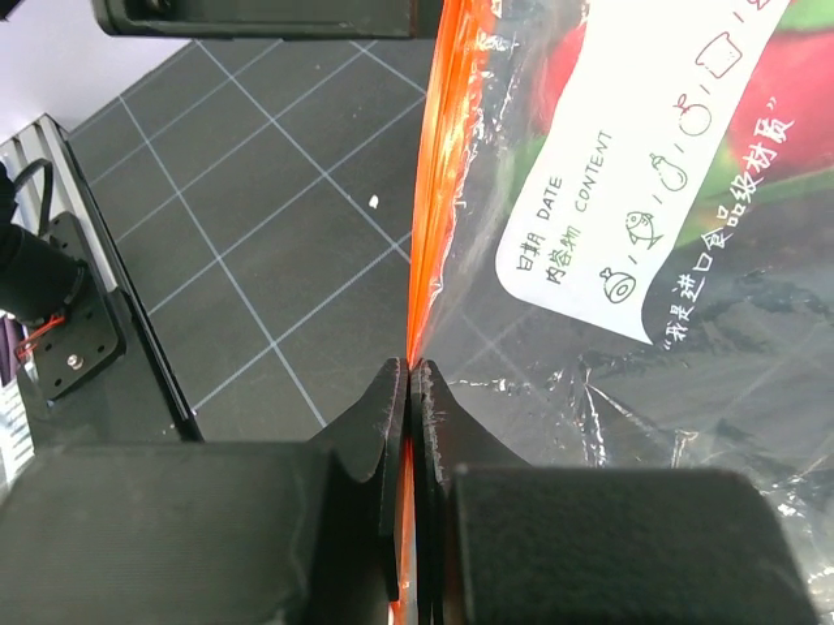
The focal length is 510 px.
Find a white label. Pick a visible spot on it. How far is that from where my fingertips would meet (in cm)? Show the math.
Where the fingertips would meet: at (409, 373), depth ≈ 14.9 cm
White label: at (658, 81), depth ≈ 14.1 cm
Forward = object depth - fingertip depth = 14.1 - 14.9 = -0.8 cm
Right of the fingertips ≈ 7.0 cm
Down from the fingertips ≈ -8.3 cm
Total distance = √(forward² + right² + down²) = √((-0.8)² + 7.0² + (-8.3)²) = 10.9 cm
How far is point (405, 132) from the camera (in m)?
0.407
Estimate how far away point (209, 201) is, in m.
0.442
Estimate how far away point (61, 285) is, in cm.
40.4
